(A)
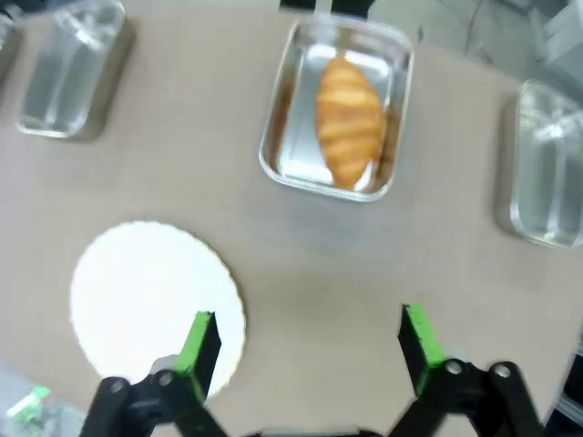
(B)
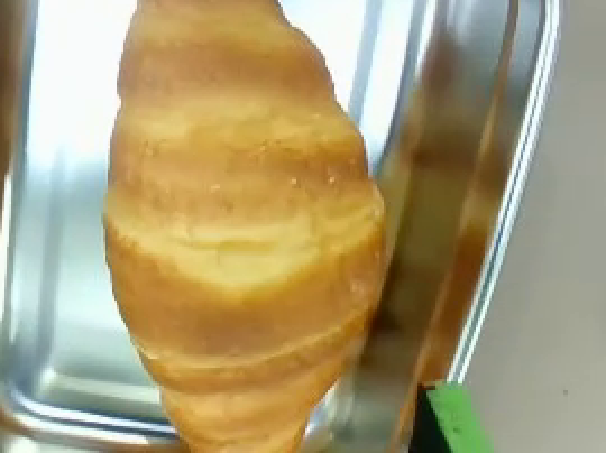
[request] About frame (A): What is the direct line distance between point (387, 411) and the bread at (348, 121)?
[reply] Around 33.0 cm
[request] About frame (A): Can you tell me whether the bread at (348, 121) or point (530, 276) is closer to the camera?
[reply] The bread at (348, 121)
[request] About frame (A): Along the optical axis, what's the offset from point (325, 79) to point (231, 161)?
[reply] Around 4.7 cm
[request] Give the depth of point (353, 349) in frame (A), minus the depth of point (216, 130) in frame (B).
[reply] 18.4 cm
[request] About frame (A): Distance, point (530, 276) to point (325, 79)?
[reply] Around 34.2 cm
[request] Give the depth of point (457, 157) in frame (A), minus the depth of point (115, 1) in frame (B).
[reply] 14.5 cm
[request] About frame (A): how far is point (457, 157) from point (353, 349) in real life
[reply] Around 24.7 cm
